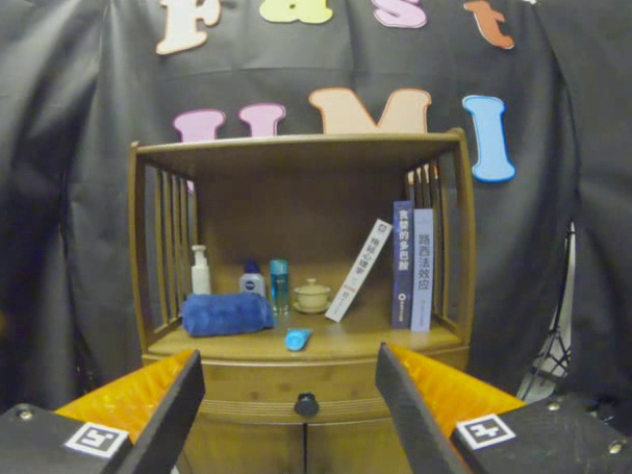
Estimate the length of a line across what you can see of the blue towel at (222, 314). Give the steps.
Actual size ≈ 16.9 cm
Edges: (182, 315), (272, 313)
Size in the image = √((272 − 182)² + (315 − 313)²) = 90 px
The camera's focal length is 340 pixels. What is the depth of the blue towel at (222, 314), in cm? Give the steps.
Distance = focal length × actual size / size in the image = 340 × 16.9 / 90 = 63.8 cm
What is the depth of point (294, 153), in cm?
58.8
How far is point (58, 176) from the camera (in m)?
0.761
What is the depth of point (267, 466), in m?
0.483
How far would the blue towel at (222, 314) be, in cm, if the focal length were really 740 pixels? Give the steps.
Distance = focal length × actual size / size in the image = 740 × 16.9 / 90 = 139.0 cm
